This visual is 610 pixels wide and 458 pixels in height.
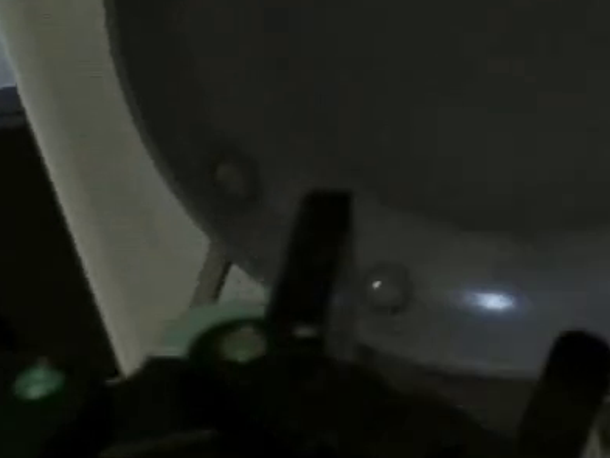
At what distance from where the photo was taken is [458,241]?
34.3 cm

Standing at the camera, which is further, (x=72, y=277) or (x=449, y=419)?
(x=72, y=277)

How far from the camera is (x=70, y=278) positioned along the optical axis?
0.68 metres

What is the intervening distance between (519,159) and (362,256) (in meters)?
0.06

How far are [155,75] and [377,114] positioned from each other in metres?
0.06

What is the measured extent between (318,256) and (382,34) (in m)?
0.20

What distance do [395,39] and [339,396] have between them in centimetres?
23.3

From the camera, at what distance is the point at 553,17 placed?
12.11 inches

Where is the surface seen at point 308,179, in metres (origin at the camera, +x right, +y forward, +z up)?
(0.001, 0.341, 0.015)

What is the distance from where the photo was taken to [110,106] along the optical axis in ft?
1.34

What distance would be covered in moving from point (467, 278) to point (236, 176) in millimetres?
75

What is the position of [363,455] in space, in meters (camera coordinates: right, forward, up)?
(0.005, 0.091, -0.018)

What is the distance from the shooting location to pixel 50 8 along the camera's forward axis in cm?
39.1

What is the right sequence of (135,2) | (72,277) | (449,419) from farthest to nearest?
1. (72,277)
2. (135,2)
3. (449,419)

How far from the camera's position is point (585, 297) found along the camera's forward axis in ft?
1.09

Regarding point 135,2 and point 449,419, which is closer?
point 449,419

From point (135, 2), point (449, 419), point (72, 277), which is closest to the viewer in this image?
point (449, 419)

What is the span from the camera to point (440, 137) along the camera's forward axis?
0.33 m

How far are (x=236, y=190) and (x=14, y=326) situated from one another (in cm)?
41.5

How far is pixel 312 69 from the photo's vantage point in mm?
328

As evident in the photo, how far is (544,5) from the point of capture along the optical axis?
306mm

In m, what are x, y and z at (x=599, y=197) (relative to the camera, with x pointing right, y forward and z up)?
(0.087, 0.329, 0.009)
